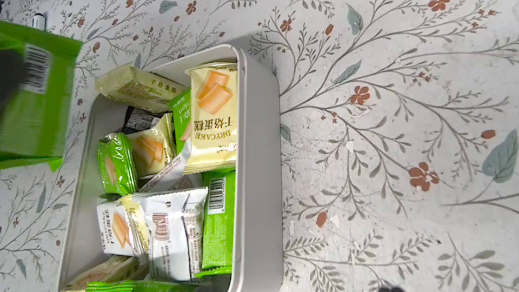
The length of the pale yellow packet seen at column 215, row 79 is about 0.079 m.
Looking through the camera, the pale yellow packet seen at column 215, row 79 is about 0.292 m away.
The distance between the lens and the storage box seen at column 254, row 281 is 0.244 m.
